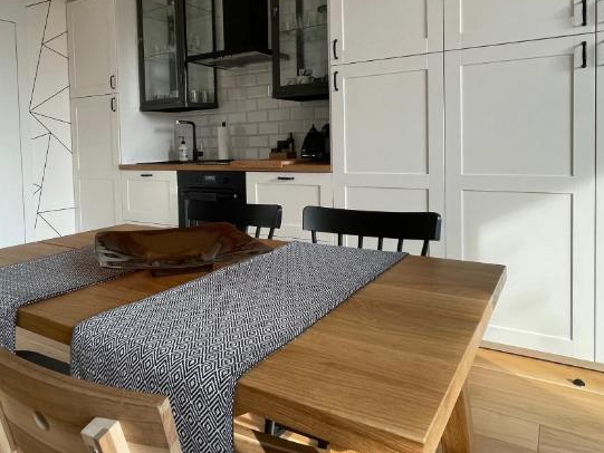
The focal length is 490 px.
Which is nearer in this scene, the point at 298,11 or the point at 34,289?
the point at 34,289

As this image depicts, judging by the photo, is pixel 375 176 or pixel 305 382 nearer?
pixel 305 382

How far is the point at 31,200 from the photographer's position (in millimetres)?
3552

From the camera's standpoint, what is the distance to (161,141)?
390 cm

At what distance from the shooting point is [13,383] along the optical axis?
58 cm

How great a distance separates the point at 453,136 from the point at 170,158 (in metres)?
2.49

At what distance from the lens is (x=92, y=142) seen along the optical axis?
12.1ft

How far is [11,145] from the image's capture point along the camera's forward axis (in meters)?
3.35

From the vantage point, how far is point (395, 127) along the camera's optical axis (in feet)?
8.12

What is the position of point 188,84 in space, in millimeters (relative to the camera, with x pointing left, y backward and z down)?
(870, -3494, -1085)

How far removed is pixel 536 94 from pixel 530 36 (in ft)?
0.83

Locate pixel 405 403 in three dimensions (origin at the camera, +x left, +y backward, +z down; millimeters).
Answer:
(-122, -644, 210)

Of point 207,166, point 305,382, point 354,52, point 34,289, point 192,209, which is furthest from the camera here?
point 207,166

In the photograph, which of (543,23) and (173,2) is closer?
(543,23)

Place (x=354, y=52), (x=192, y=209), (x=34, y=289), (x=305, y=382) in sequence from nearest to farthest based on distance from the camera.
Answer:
(x=305, y=382)
(x=34, y=289)
(x=192, y=209)
(x=354, y=52)

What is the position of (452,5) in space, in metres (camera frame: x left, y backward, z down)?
(-0.70, -2.24, -1.05)

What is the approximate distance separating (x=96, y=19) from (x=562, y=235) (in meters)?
3.38

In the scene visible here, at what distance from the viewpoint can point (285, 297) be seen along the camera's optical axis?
1.01 metres

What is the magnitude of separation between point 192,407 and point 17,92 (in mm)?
3518

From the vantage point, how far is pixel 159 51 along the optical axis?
3540mm

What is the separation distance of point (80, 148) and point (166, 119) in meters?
0.73

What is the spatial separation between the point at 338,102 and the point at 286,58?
1.82 ft

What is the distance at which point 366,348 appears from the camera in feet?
2.61
